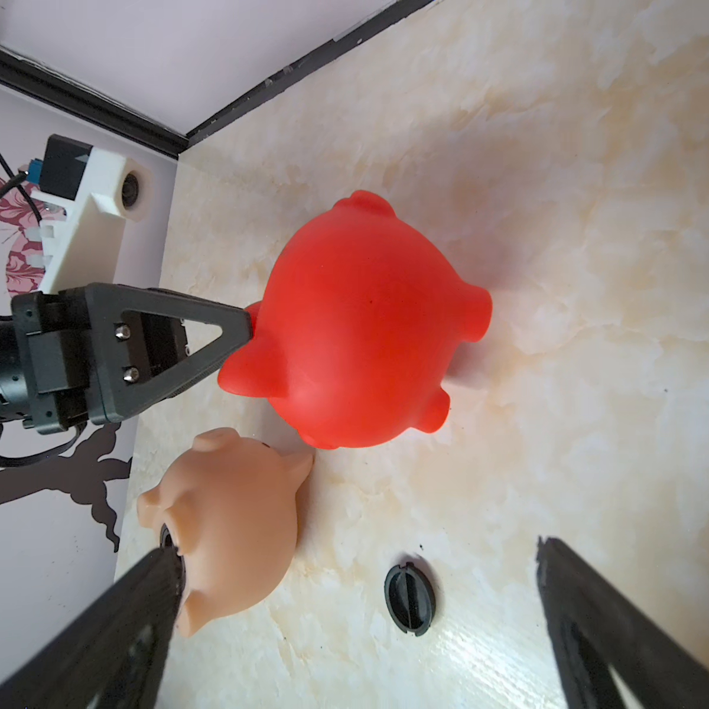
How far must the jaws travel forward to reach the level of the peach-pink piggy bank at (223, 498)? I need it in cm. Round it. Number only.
13
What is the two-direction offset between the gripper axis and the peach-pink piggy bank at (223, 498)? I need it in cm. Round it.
9 left / 12 down
